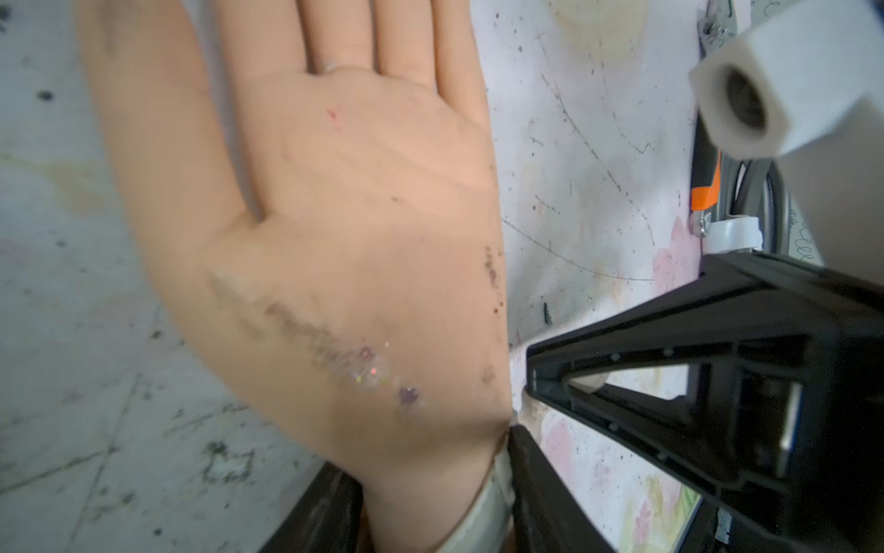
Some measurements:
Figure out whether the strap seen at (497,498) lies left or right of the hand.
right

